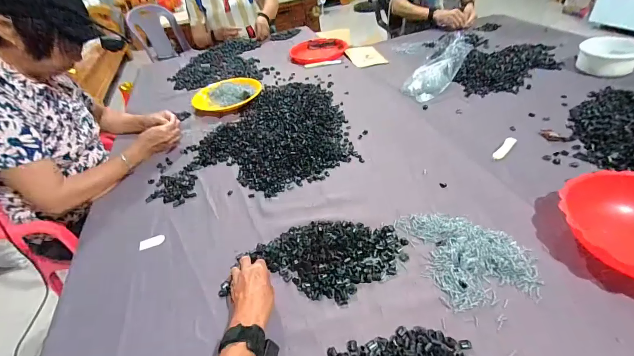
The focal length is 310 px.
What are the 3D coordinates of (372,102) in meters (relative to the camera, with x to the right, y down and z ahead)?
(0.181, -0.248, 1.016)

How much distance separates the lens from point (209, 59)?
1464 mm

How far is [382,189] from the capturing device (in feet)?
2.271

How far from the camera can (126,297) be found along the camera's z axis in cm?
55.7

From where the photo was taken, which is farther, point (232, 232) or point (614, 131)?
point (614, 131)

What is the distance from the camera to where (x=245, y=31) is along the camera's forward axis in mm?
1724

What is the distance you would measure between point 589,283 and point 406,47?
118.6 cm

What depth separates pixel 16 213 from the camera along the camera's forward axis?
31.27 inches

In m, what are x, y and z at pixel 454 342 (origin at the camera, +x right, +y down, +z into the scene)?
(0.195, 0.234, 0.440)

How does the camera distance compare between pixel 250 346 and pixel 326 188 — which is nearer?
pixel 250 346

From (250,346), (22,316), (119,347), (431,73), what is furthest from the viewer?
(22,316)

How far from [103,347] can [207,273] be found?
0.183m

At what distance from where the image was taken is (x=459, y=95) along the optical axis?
1005 millimetres

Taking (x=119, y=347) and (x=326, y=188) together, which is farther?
(x=326, y=188)

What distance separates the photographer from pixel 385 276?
53.0 centimetres

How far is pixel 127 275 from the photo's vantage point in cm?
58.9

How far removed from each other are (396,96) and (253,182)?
1.882ft

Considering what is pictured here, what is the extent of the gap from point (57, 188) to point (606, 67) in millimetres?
1692

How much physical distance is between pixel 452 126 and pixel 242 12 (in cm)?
137.4

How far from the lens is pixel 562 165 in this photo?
0.707 metres

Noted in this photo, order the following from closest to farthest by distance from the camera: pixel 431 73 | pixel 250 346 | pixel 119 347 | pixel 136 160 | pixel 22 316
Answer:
pixel 250 346, pixel 119 347, pixel 136 160, pixel 431 73, pixel 22 316

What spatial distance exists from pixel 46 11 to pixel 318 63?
86.5 cm

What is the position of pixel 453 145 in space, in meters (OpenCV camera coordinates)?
(0.364, -0.087, 0.825)
